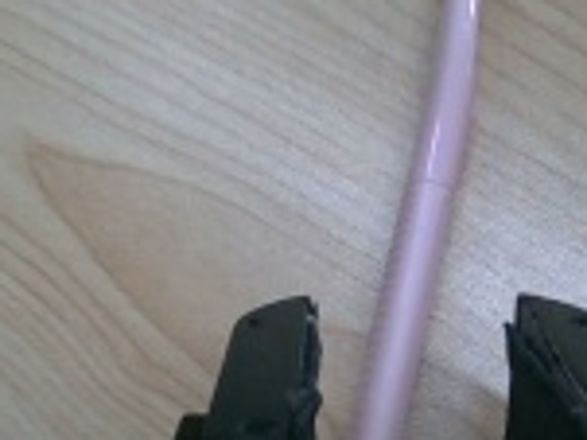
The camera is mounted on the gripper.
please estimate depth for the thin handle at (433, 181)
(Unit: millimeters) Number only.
138
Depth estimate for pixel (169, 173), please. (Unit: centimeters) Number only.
14.7
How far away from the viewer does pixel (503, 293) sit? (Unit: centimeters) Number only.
13.1
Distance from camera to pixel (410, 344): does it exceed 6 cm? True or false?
true
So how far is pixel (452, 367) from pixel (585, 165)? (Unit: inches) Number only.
1.6
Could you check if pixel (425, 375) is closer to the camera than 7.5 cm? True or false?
false
